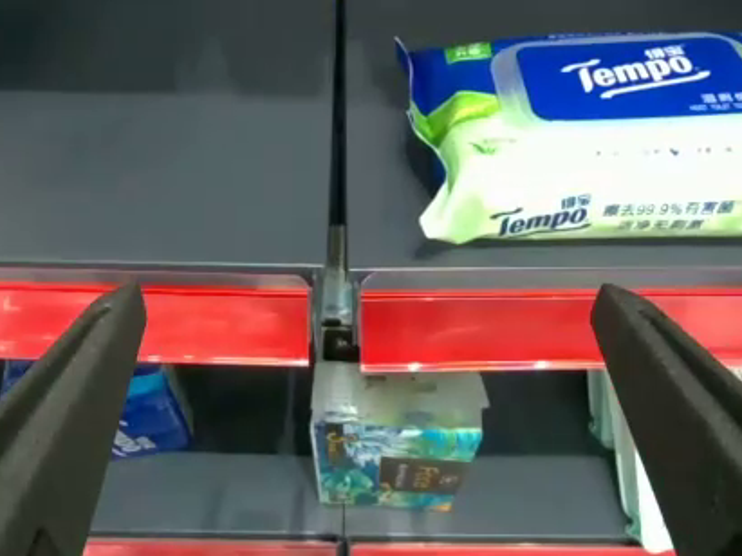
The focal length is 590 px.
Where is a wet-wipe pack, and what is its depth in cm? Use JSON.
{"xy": [629, 134], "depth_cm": 24.0}
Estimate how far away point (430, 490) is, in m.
0.55
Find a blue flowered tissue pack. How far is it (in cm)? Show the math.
Location: (396, 430)
Edge pixels: (313, 431), (479, 445)
Span in pixels = sqrt((479 - 313)^2 + (445 - 431)^2) = 167 px
Real span ≈ 13.0 cm
Distance from the camera = focal length * real span / span in pixels = 590 * 13.0 / 167 = 45.9 cm
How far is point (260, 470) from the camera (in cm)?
62.9
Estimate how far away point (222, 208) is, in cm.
28.7
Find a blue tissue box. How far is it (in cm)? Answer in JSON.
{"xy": [154, 430], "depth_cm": 60.5}
